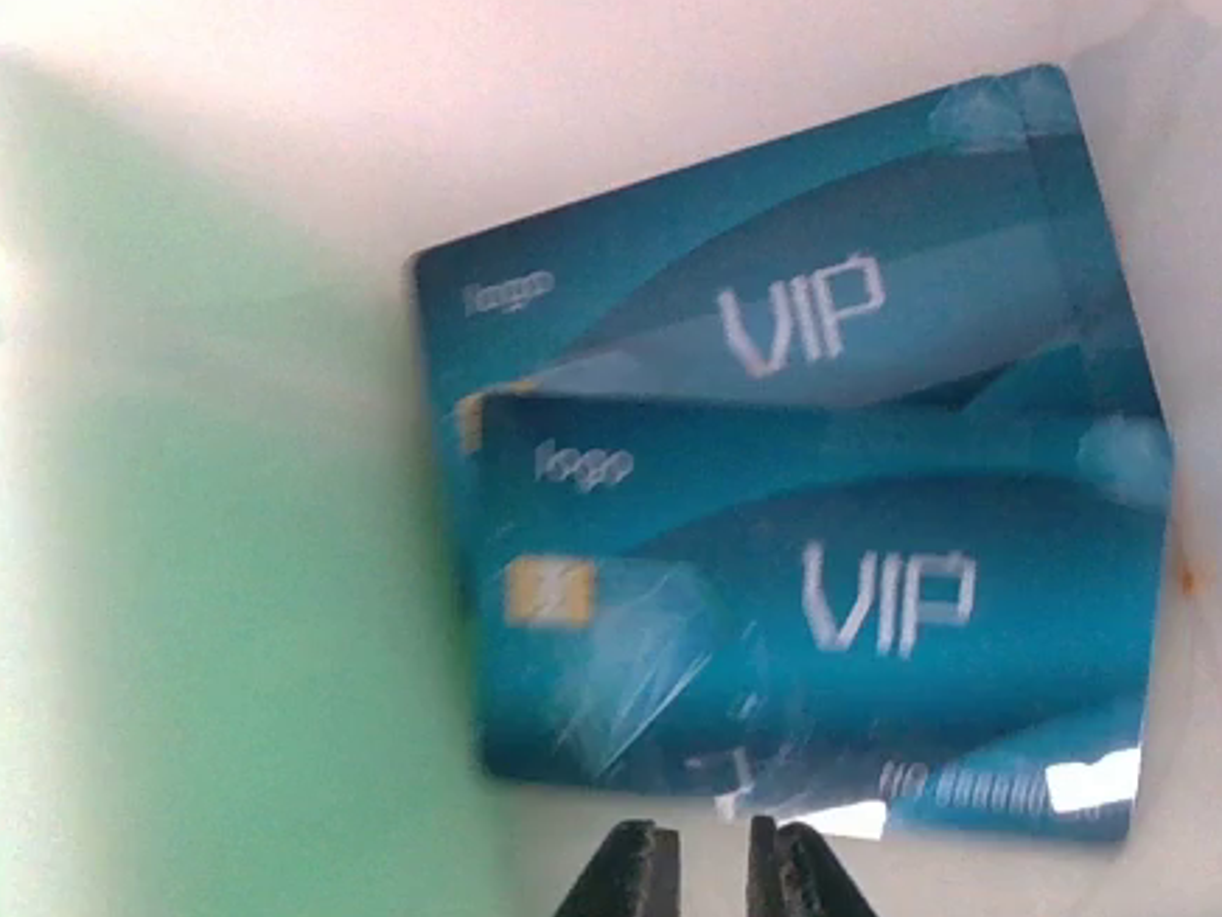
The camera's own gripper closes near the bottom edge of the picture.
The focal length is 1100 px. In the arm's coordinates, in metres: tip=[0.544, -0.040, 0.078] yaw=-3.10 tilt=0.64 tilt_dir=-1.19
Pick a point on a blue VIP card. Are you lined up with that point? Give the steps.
Blue VIP card: at (791, 612)
Where the gripper would land if it went straight down: (797, 822)
Gap right in the picture ~ 0.001 m
Gap up in the picture ~ 0.026 m
Picture right, in the arm's axes = (cos(yaw), sin(yaw)) = (cos(-3.10), sin(-3.10)) = (-0.999, -0.042)
Picture up, in the arm's axes = (-sin(yaw), cos(yaw)) = (0.042, -0.999)
Move = gap right * picture right + gap up * picture up = 0.001 * (-0.999, -0.042) + 0.026 * (0.042, -0.999) = (0.000, -0.026) m
New position = tip + move = (0.544, -0.040) + (0.000, -0.026) = (0.544, -0.066) m
Distance to move = sqrt(0.000**2 + (-0.026)**2) = 0.026 m
Lined up (within 0.02 m)? 0.026 >= 0.02, so no
